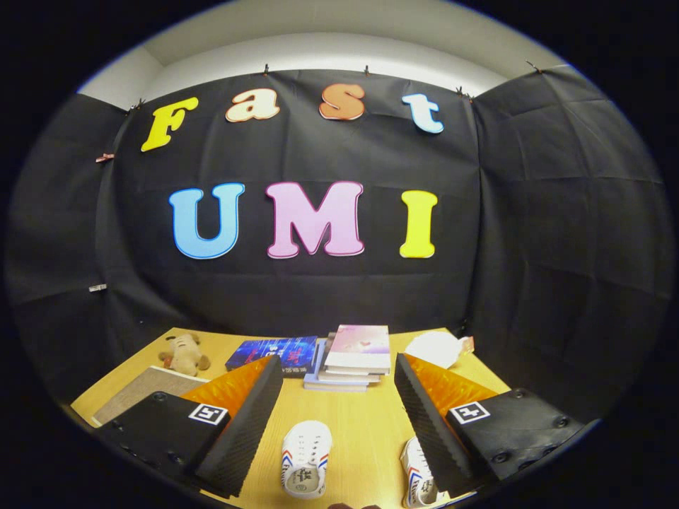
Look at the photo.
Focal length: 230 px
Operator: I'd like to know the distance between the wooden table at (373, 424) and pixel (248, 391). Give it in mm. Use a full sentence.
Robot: The real-world distance between the wooden table at (373, 424) and pixel (248, 391) is approximately 438 millimetres.
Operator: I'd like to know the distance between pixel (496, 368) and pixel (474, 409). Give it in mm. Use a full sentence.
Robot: The real-world distance between pixel (496, 368) and pixel (474, 409) is approximately 1118 millimetres.
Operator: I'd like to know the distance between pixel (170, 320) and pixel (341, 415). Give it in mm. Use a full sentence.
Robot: The real-world distance between pixel (170, 320) and pixel (341, 415) is approximately 915 millimetres.
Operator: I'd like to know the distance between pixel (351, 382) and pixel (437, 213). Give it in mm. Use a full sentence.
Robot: The real-world distance between pixel (351, 382) and pixel (437, 213) is approximately 793 millimetres.
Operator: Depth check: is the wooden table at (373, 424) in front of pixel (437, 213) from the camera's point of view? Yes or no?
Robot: yes
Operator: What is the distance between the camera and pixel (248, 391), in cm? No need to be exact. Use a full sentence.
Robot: The camera is separated from pixel (248, 391) by 9 centimetres.
